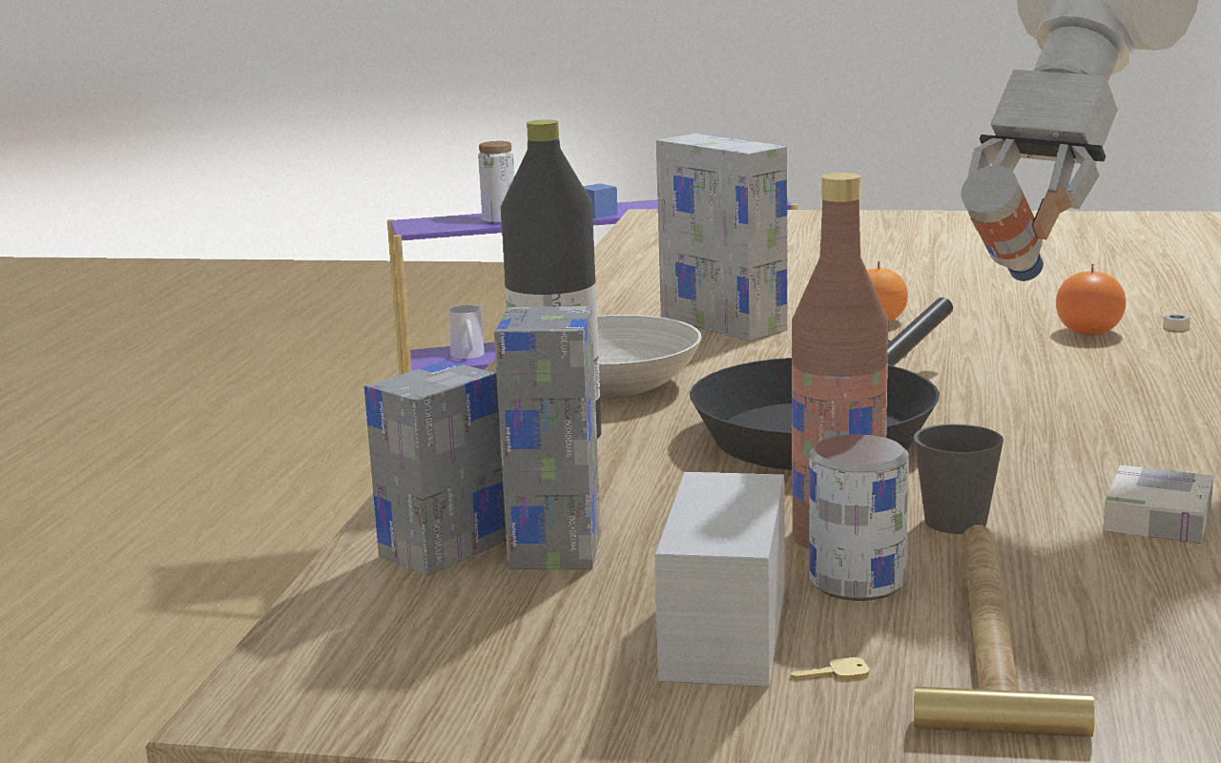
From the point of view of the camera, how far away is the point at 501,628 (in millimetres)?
1189

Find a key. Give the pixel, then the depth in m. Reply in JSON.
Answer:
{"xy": [838, 670], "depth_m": 1.101}

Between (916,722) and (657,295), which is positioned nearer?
(916,722)

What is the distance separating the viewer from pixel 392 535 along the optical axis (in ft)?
4.274

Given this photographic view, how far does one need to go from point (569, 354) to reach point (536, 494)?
0.119 metres

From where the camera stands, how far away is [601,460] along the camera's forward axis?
59.99 inches

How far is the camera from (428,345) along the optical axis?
5.205 meters

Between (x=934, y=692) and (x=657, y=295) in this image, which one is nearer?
(x=934, y=692)

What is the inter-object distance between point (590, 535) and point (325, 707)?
0.278 m

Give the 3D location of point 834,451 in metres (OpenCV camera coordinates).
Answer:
(0.168, 0.053, 1.206)

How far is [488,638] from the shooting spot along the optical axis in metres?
1.174

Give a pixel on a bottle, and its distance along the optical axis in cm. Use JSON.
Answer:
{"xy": [1003, 220], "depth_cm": 131.3}

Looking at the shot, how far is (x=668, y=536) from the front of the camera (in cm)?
110.0

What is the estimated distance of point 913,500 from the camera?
4.592ft

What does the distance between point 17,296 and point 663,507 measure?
5201 millimetres

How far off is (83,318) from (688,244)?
167.48 inches

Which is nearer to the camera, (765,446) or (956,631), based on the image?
(956,631)

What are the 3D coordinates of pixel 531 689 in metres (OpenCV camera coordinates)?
(-0.054, 0.211, 1.098)

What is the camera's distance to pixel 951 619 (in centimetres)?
117.6
